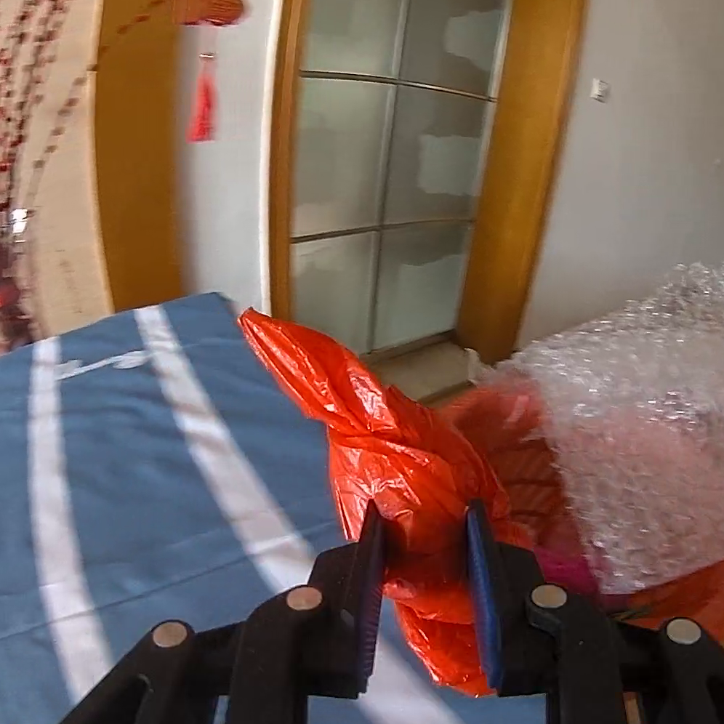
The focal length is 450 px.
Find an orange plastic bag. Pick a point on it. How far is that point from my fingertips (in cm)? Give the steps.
Where the fingertips would meet: at (425, 522), depth ≈ 13.1 cm
Orange plastic bag: at (394, 453), depth ≈ 11.5 cm
Ahead = object depth - fingertip depth = 11.5 - 13.1 = -1.6 cm
Right of the fingertips ≈ -0.8 cm
Down from the fingertips ≈ -2.3 cm
Total distance = sqrt(ahead^2 + right^2 + down^2) = sqrt((-1.6)^2 + (-0.8)^2 + (-2.3)^2) = 2.9 cm
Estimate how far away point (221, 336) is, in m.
0.400
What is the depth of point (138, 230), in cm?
65.6
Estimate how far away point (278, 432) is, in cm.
30.6
